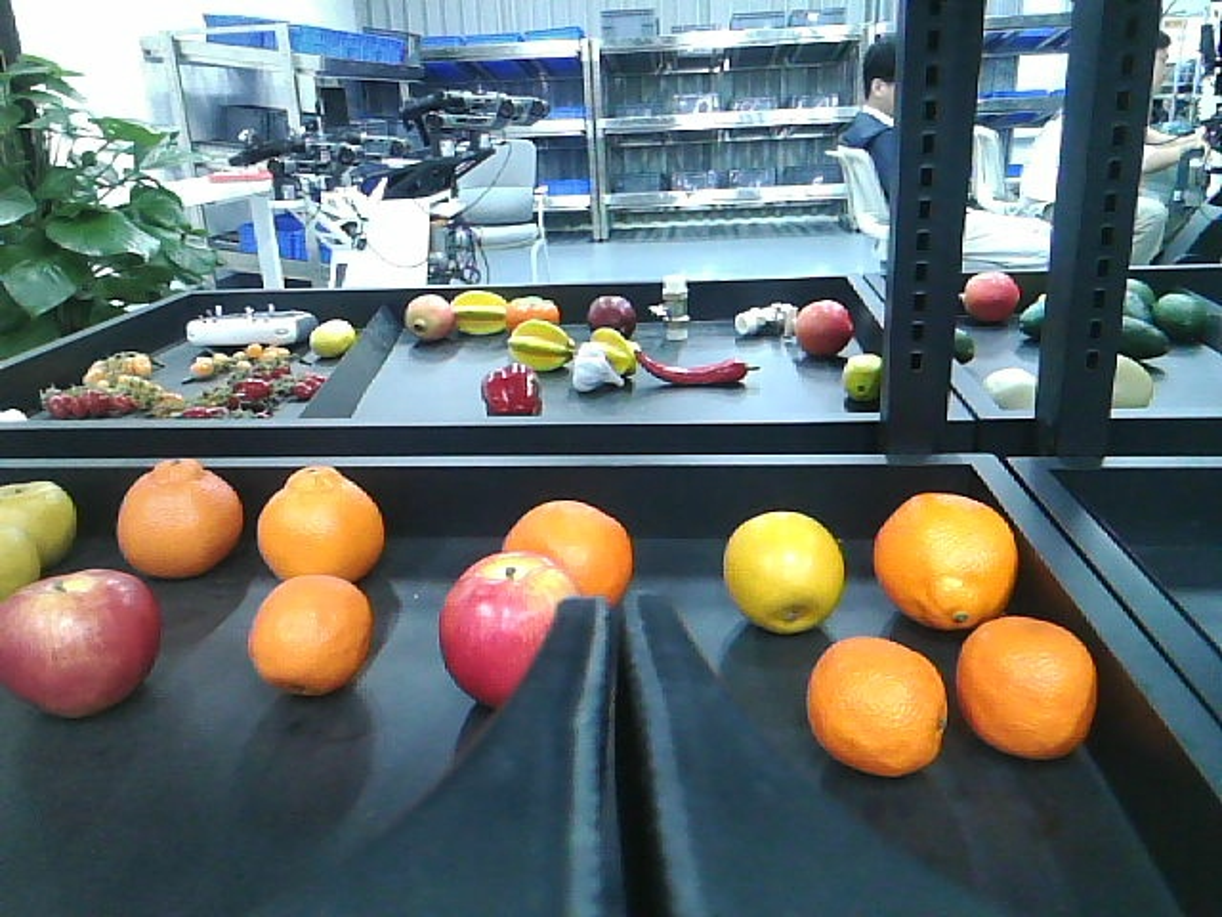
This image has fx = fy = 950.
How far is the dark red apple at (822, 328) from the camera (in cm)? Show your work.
Actual span ≈ 7.6 cm
Edges: (795, 328), (852, 328)
Span in the image = 852 − 795 = 57 px
Depth = focal length × actual span / span in the image = 950 × 7.6 / 57 = 126.7 cm
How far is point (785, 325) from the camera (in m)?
1.45
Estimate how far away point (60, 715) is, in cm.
60.5
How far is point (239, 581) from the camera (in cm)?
78.7
